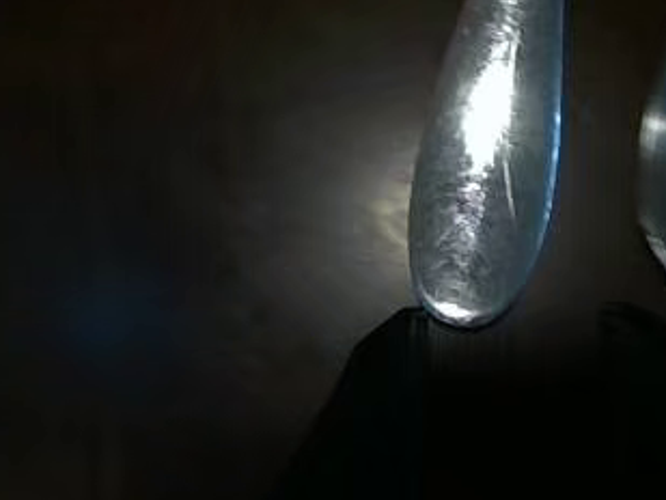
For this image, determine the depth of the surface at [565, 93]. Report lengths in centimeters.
About 11.0 cm

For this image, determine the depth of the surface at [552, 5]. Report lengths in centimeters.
About 10.8 cm

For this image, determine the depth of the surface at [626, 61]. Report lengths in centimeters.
About 10.8 cm

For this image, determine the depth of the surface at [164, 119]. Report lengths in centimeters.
About 12.1 cm

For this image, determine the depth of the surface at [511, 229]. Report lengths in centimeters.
About 10.6 cm

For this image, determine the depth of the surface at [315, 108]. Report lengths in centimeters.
About 11.9 cm

